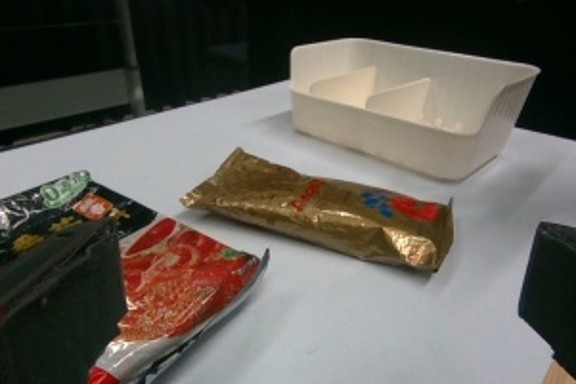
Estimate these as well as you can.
What horizontal direction, left or right, takes the red packet to the tray at (x=414, y=136) in this picture? -> right
In image coordinates, must the red packet move up or down to reach the tray at (x=414, y=136)? -> up
To get the tray at (x=414, y=136) over to the red packet, would it have to move closer to the camera or farther from the camera? -> closer
Is the tray at (x=414, y=136) narrow enough to go between the gripper's fingers at their full opening of 4 inches? -> nope
